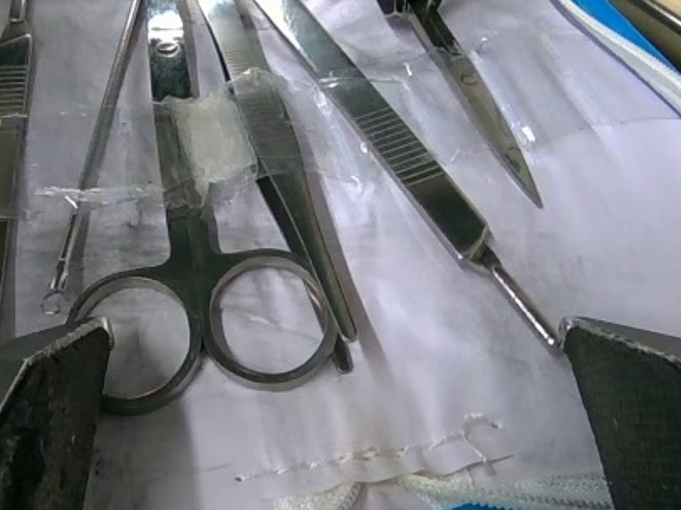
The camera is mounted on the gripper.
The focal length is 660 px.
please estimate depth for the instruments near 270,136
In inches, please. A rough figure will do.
5 in

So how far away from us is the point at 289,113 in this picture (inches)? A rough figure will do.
5 in

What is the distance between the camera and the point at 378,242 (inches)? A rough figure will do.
4 in

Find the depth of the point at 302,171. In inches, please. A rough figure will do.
5 in

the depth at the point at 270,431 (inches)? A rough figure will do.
4 in

